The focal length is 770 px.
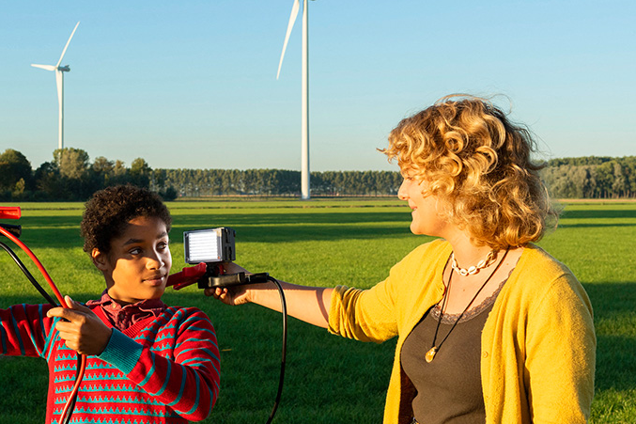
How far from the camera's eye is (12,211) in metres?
1.86

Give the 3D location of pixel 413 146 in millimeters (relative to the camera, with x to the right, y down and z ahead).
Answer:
(295, -207, 2470)

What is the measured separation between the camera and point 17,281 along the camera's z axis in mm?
16330

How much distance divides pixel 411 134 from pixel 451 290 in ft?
1.74

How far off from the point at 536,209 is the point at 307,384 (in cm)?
633

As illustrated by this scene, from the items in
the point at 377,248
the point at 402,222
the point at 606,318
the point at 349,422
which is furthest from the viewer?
the point at 402,222

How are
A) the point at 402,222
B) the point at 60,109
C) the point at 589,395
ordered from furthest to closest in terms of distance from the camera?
the point at 60,109, the point at 402,222, the point at 589,395

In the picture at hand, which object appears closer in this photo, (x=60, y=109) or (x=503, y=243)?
(x=503, y=243)

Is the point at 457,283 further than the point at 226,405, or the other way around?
the point at 226,405

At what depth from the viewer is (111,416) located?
2177mm

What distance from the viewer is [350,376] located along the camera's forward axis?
28.9ft

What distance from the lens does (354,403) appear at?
303 inches

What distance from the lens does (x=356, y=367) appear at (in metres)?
9.30

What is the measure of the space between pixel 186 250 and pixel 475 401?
3.94 feet

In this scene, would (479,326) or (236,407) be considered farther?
(236,407)

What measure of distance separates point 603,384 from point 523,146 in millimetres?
7017

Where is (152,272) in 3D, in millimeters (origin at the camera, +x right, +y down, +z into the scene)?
(-513, 188, 2362)

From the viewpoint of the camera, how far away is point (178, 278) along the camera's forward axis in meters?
2.69

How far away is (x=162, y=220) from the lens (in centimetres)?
245

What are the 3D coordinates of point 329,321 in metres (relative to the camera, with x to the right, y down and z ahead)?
(0.04, 0.45, 3.22)

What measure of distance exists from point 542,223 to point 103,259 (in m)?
1.38

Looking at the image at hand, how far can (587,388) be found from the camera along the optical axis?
7.25 feet

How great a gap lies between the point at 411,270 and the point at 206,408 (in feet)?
3.60
